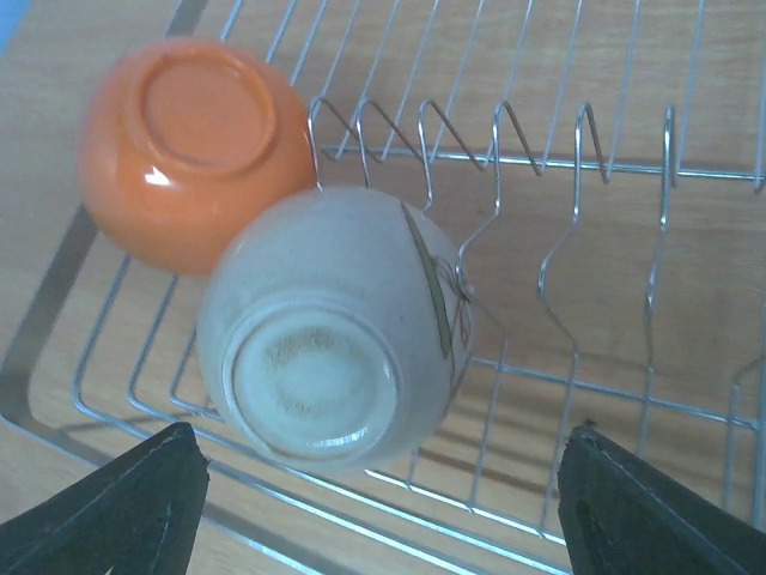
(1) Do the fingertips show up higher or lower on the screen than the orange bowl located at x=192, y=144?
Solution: The fingertips are lower in the photo.
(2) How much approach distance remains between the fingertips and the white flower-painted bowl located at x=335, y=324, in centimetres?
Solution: Roughly 5.5 centimetres.
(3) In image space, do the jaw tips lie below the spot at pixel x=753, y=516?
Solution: No.
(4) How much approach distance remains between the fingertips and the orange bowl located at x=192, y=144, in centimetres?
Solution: Roughly 12.7 centimetres.
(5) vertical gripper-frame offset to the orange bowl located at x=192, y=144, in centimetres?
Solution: Around 4.0 centimetres up, I think.
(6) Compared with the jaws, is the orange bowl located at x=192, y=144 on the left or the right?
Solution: From what I can see, left.
